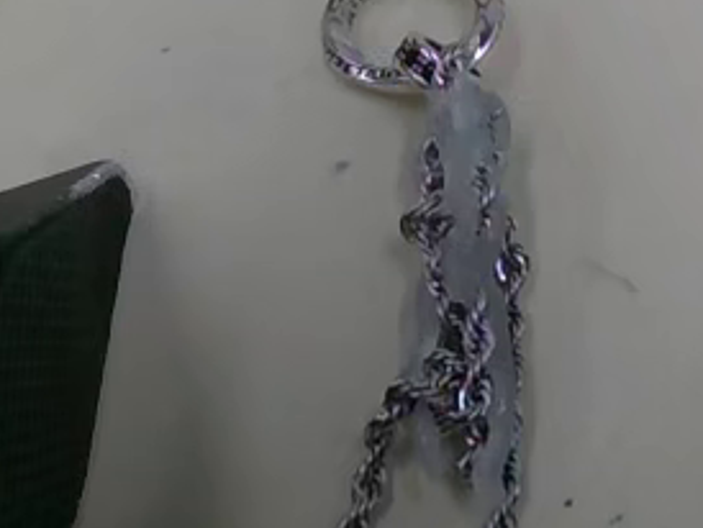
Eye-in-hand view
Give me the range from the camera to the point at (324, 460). Roughly 9.5 centimetres.
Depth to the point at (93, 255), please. The point at (93, 255) sits about 9.3 centimetres away.
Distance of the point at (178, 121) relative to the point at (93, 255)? Best guess: 2.4 centimetres.
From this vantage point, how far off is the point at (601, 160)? Approximately 10.8 centimetres.
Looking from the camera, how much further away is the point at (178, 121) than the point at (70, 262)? 2.5 centimetres, approximately.
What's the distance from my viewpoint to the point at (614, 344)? The point at (614, 344) sits about 9.9 centimetres away.
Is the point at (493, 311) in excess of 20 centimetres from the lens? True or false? False
